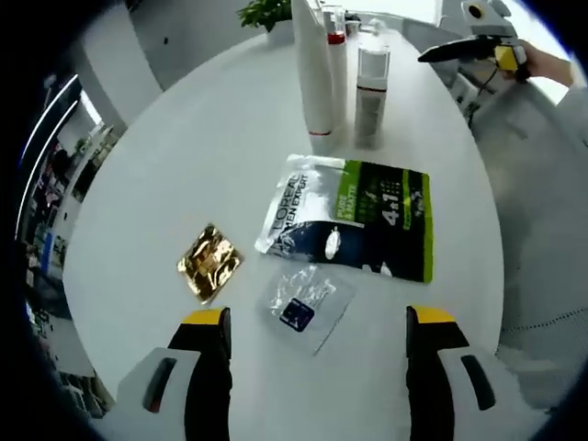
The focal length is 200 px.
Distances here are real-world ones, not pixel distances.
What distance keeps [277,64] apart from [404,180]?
1.624 feet

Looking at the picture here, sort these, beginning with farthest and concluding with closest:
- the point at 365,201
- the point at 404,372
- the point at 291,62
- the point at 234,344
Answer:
the point at 291,62 > the point at 365,201 > the point at 234,344 > the point at 404,372

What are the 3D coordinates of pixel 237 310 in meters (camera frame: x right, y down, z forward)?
(-0.066, 0.073, 0.150)

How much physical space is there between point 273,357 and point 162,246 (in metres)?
0.18

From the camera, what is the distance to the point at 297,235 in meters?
0.17

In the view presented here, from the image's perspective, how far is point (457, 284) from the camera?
136mm

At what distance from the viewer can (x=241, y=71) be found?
0.42m

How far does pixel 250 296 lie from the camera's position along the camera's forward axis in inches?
6.09

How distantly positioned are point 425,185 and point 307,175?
0.13 m

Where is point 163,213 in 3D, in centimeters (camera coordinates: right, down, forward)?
(-20.5, -1.8, 20.9)

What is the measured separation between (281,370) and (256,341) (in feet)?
0.11

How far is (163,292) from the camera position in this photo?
0.530 feet

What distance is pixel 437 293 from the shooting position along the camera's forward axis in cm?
13.7

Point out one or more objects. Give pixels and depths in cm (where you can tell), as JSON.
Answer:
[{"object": "white round table", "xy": [184, 156], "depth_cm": 25.4}, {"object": "clear sachet", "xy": [306, 306]}, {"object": "red band", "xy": [336, 39]}, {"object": "gold foil sachet", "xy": [209, 263], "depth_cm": 17.1}, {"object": "white-grey bottle", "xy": [371, 87], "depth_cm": 13.4}, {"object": "tall white tube", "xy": [314, 65], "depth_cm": 11.2}]

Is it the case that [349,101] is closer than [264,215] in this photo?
No

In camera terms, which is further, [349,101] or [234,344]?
[349,101]

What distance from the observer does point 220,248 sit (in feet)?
0.58

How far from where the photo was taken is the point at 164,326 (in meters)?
0.14
